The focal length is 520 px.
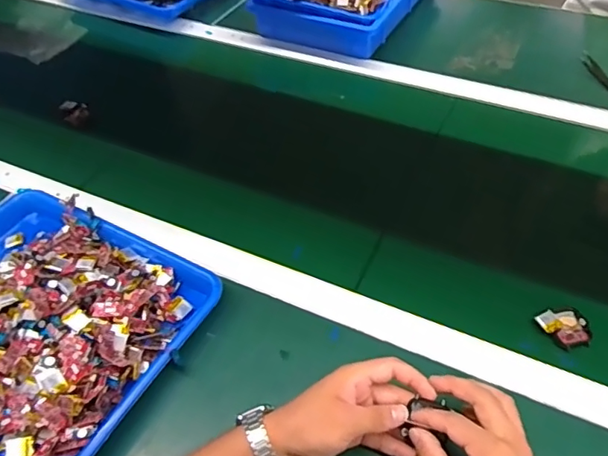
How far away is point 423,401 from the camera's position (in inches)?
16.90

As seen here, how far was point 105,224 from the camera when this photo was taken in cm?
63.1

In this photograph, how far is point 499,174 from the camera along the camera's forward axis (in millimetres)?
1187

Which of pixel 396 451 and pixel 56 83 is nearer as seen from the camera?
pixel 396 451

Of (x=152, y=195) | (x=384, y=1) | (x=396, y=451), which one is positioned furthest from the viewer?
(x=384, y=1)

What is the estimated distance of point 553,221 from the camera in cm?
116.1

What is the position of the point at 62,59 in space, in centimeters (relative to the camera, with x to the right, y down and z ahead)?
(-70.3, -49.2, 159.1)

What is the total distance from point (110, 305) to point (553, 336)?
0.444 meters

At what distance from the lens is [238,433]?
1.399 ft

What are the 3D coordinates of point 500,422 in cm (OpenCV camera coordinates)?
(15.1, 14.9, 38.7)

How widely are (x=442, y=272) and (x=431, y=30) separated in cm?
65.2

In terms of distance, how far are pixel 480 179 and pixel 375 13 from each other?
54.0 centimetres

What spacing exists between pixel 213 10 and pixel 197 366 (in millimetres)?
733

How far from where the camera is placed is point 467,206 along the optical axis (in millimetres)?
1238

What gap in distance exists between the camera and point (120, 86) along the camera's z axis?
1821mm

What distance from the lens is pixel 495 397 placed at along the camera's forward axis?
404 millimetres

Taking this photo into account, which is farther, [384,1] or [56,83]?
[56,83]

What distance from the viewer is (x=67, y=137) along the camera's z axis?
0.877 metres

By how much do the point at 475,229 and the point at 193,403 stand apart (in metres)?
0.917

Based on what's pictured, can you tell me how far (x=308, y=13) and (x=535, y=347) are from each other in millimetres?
624

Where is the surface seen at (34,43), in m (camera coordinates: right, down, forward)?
(-0.626, -0.430, 1.273)

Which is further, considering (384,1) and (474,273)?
(384,1)

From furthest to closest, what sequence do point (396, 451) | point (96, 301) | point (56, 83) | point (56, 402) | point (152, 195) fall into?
1. point (56, 83)
2. point (152, 195)
3. point (96, 301)
4. point (56, 402)
5. point (396, 451)
